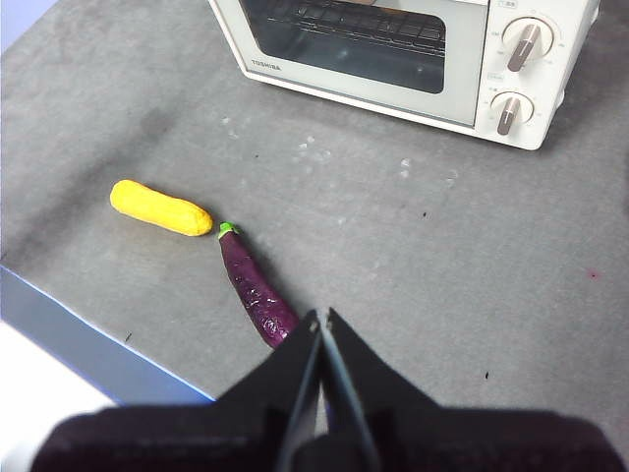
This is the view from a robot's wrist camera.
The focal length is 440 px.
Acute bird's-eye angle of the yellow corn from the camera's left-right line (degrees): 27 degrees
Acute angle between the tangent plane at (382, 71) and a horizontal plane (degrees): 77 degrees
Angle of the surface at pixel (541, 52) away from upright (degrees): 5 degrees
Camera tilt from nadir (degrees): 30 degrees
